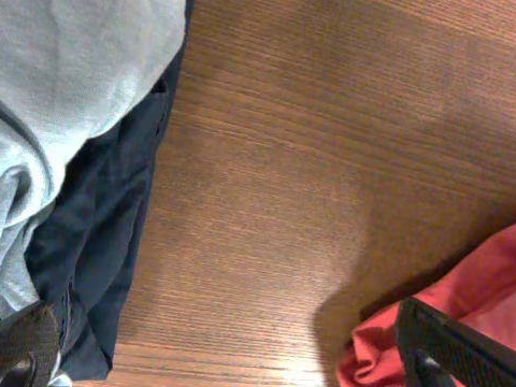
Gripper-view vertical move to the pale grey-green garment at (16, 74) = up
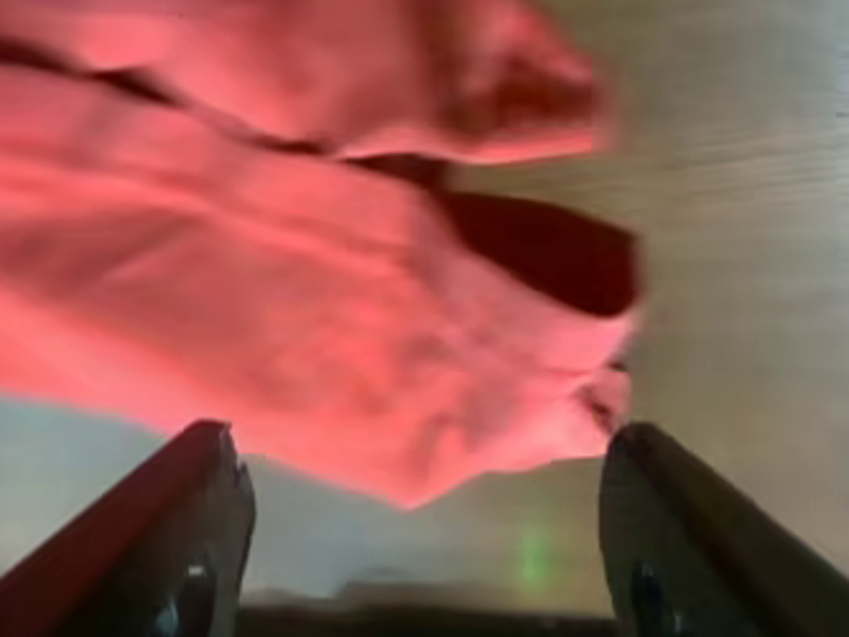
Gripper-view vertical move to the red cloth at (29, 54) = up
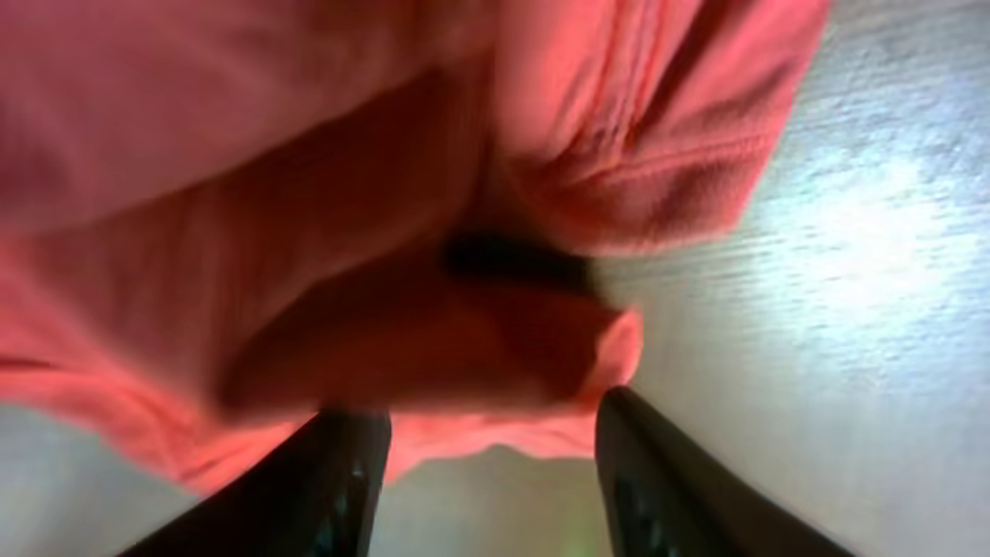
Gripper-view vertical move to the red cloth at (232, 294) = up
